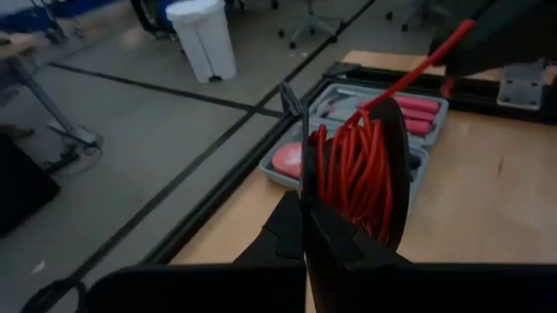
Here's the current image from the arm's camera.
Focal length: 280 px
Which is the more faraway one, the spot at (183,79) or the spot at (223,159)?
[A] the spot at (223,159)
[B] the spot at (183,79)
-> B
Which is the more faraway one, the spot at (124,228) or the spot at (32,147)?
[A] the spot at (32,147)
[B] the spot at (124,228)
-> A
Which is the more faraway one, the spot at (203,64) or the spot at (45,33)?
[A] the spot at (203,64)
[B] the spot at (45,33)
-> B
Judging from the image, how far is the spot at (45,33) from the spot at (32,147)?
[A] 4.4 metres
[B] 3.1 metres
-> B
the depth at the spot at (513,75)?
[A] 1.4 metres
[B] 0.8 metres
[C] 0.4 metres
[D] 0.3 metres
-> C
How far is the spot at (513,75) to the spot at (124,228)?
[A] 1.6 metres
[B] 0.8 metres
-> A
Quick check: how far is the spot at (203,64) from the spot at (223,159)?
[A] 2.4 metres
[B] 1.1 metres
-> B
